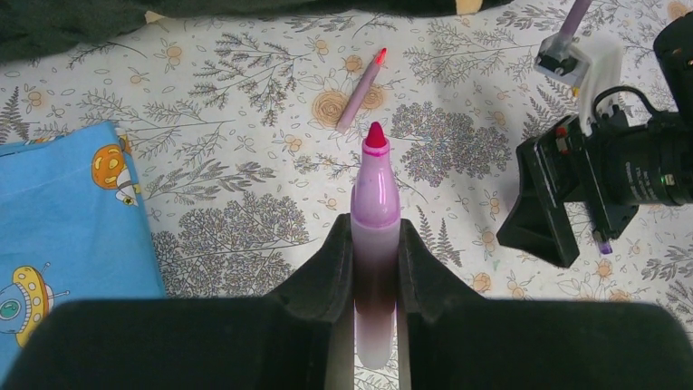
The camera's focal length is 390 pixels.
I'd like the distance from the camera to the lilac-pink pen seen at <374, 210>.
[A] 19cm
[B] 11cm
B

So how far away from us is the lilac pen seen at <369, 76> in this picture?
[A] 22cm
[B] 39cm
B

